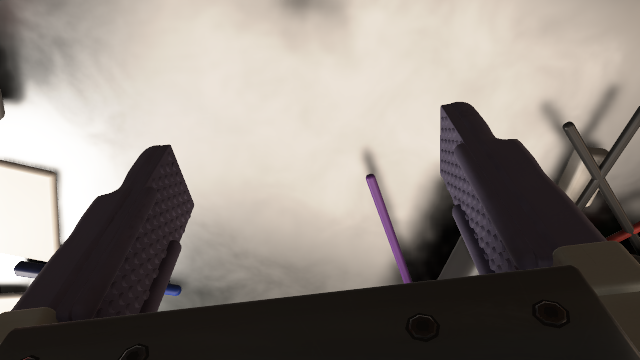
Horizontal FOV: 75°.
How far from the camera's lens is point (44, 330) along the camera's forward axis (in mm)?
70

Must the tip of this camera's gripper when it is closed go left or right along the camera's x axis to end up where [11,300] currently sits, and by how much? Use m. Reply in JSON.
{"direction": "left", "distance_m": 0.314}

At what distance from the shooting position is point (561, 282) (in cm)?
6.2

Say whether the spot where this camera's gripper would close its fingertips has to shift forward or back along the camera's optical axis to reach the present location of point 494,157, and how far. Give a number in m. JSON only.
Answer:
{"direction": "back", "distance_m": 0.044}

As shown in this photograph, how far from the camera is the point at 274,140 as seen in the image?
1.138 ft

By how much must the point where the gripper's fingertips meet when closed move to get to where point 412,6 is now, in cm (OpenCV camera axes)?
(6.9, -11.3, 13.7)

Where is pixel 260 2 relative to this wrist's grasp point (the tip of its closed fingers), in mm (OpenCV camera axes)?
(-37, -115, 135)

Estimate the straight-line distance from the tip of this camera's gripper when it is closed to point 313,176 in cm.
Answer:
21.3

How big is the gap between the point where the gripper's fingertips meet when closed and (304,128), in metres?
0.191

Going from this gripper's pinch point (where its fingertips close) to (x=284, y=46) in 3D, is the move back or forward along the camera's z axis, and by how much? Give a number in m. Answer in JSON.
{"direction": "forward", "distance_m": 0.152}

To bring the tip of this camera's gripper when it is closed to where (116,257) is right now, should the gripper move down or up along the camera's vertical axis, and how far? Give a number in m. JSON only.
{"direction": "down", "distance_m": 0.027}

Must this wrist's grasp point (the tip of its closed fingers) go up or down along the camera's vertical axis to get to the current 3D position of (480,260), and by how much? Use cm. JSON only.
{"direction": "down", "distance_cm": 3.0}

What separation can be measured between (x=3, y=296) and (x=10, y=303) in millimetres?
10

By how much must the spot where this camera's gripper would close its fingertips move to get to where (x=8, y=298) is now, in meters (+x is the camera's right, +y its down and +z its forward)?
(-0.316, 0.130, 0.275)

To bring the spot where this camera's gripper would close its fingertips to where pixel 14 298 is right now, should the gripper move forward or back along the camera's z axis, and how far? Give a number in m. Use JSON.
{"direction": "forward", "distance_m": 0.275}

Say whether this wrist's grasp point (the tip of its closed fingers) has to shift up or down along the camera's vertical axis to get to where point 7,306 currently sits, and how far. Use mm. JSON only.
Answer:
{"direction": "down", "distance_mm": 140}

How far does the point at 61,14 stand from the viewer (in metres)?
0.292

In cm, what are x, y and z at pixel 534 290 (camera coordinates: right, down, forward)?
(3.2, 1.6, 6.2)

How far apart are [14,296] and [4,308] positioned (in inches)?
0.88
